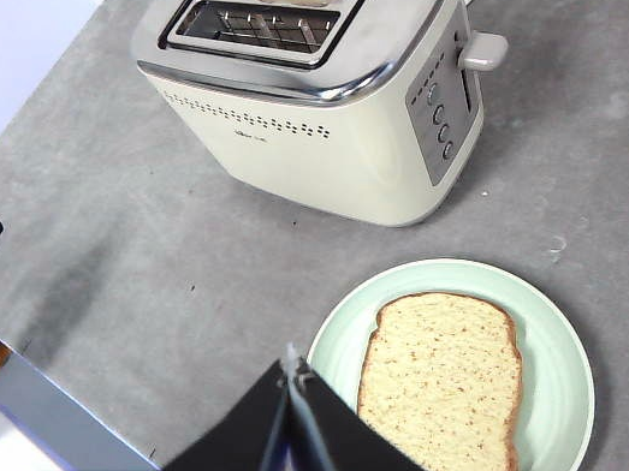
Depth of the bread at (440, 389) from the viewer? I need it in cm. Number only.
38.6
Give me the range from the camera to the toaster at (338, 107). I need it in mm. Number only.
344
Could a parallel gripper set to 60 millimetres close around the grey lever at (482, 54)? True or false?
True
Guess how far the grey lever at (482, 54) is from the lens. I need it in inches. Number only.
14.6
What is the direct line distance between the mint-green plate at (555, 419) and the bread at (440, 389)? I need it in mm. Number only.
75
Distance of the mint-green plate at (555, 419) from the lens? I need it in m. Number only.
0.366
